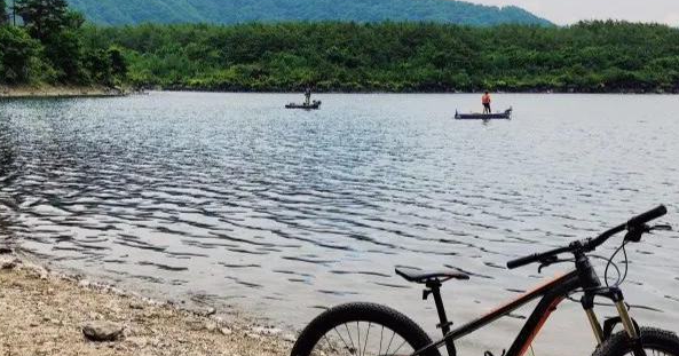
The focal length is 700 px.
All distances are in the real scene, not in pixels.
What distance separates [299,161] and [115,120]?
30323mm

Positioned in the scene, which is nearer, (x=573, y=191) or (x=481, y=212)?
(x=481, y=212)

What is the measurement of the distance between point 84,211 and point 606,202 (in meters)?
16.4

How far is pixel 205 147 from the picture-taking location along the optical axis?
1544 inches

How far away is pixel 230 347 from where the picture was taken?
8.60m

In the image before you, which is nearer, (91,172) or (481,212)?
(481,212)

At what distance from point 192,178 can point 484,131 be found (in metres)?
36.0

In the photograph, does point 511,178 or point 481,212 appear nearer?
point 481,212

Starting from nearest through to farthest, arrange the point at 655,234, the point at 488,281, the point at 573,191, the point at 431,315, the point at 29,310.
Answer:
the point at 29,310
the point at 431,315
the point at 488,281
the point at 655,234
the point at 573,191

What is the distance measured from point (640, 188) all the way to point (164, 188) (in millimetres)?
17623

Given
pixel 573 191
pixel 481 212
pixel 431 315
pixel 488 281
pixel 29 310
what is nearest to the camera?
pixel 29 310

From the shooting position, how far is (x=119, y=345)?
26.1 ft

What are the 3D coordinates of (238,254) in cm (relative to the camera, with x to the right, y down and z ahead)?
(-212, 161, 1459)

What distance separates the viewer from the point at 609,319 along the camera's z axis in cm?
435

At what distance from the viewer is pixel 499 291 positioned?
1245cm

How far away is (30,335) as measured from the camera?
25.8ft

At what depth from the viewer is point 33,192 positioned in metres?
21.7

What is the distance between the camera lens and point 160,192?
22.6m

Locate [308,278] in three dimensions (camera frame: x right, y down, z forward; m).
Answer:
(-0.58, 1.87, 12.96)

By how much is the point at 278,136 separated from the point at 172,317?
38446 mm

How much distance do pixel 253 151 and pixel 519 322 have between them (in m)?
27.8

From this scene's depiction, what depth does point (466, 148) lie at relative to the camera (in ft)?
138

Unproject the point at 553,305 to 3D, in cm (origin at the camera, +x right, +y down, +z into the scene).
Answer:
(136, 81, 455)
